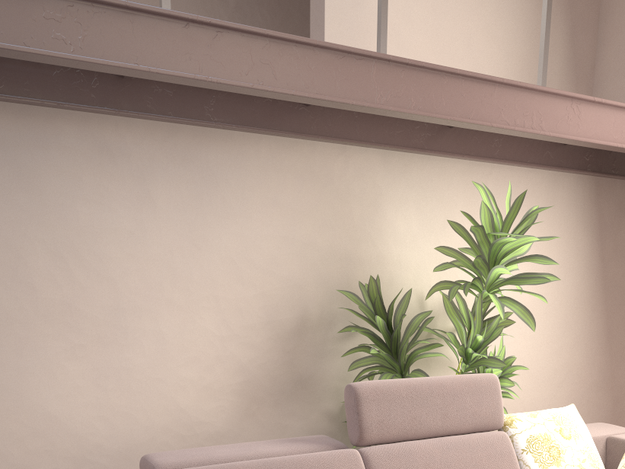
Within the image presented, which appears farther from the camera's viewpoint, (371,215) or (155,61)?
(371,215)

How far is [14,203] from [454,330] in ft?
7.81

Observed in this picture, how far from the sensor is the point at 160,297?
131 inches

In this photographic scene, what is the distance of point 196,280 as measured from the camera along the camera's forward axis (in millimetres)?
3400

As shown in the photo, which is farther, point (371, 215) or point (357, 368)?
point (371, 215)

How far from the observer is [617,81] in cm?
456

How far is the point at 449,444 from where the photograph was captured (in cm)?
282

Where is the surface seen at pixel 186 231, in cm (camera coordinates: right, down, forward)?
(-58, 0, 340)

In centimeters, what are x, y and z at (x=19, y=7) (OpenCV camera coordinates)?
(-90, -66, 248)

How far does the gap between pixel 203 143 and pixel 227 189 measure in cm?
22

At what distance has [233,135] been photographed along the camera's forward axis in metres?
3.53

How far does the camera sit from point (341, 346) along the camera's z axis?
3.73m

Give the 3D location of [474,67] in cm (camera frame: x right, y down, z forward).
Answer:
(93, -91, 431)

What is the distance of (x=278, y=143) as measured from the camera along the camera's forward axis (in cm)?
363

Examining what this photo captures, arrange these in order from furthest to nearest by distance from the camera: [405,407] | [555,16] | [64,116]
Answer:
[555,16] > [64,116] > [405,407]

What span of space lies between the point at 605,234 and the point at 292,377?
2.42m

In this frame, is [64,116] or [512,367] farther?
[512,367]

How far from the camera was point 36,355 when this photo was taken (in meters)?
3.06

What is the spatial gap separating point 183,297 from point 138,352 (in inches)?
13.3

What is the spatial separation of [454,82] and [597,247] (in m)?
1.99

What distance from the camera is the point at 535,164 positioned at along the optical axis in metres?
4.32

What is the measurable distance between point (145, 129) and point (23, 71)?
1.64ft

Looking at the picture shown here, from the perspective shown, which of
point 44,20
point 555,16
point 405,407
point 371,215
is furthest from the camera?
point 555,16
